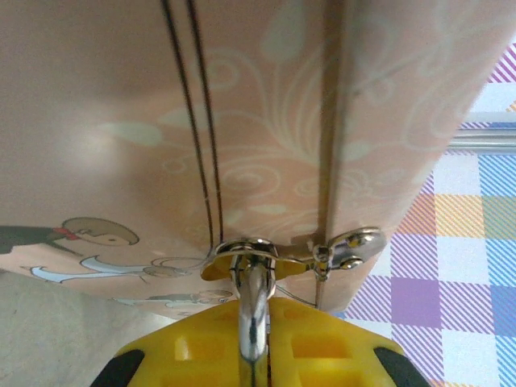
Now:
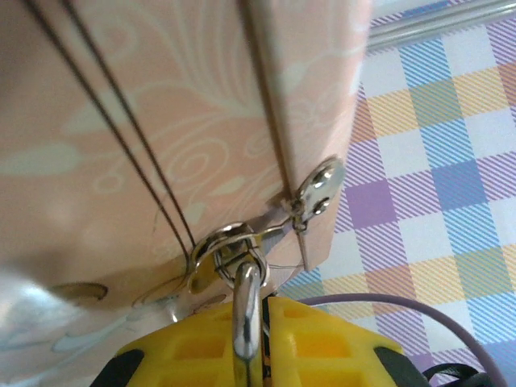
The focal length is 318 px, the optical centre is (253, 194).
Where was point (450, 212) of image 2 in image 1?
[504, 339]
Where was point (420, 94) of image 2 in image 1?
[493, 205]
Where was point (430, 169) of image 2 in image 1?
[489, 285]
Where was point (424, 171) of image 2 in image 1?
[482, 285]
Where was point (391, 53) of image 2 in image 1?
[469, 157]
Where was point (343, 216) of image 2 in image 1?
[383, 305]
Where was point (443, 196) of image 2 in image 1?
[500, 319]
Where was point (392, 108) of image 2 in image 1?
[459, 210]
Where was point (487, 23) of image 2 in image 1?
out of view
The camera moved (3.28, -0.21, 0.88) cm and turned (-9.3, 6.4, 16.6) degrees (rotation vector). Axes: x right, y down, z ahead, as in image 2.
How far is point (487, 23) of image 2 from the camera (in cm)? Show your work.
Same point in image 1: out of view, so can't triangulate
Depth by eye ≈ 64.3 cm
